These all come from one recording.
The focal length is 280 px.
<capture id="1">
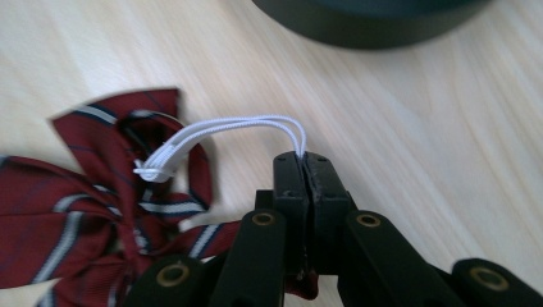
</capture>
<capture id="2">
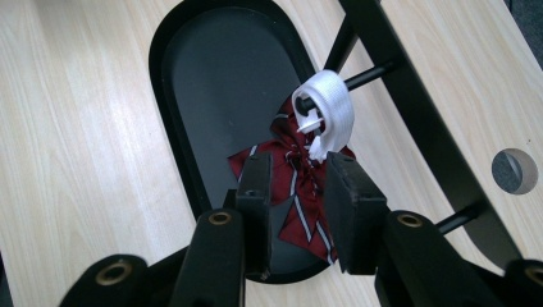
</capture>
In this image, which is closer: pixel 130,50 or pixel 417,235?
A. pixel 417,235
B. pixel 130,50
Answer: A. pixel 417,235
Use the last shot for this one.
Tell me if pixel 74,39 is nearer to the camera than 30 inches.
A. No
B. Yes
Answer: B. Yes
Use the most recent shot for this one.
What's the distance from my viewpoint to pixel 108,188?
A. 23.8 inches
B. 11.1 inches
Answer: B. 11.1 inches
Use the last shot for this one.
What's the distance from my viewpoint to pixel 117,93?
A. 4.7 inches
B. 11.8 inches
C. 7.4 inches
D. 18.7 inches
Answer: B. 11.8 inches
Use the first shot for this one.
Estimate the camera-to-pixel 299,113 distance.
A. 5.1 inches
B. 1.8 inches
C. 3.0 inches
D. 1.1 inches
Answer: A. 5.1 inches
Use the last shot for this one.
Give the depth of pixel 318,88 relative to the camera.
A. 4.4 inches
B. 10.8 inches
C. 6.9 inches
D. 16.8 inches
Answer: A. 4.4 inches
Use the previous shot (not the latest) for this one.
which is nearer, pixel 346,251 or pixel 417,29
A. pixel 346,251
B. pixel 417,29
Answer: A. pixel 346,251
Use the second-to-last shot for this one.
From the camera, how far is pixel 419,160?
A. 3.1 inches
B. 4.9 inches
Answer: B. 4.9 inches
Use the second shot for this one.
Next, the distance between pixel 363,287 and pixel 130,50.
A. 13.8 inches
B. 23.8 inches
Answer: A. 13.8 inches
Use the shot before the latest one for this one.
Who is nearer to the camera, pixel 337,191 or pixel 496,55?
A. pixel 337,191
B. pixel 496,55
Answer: A. pixel 337,191
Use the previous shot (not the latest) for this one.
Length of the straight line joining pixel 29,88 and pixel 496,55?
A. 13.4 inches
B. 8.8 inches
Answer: B. 8.8 inches
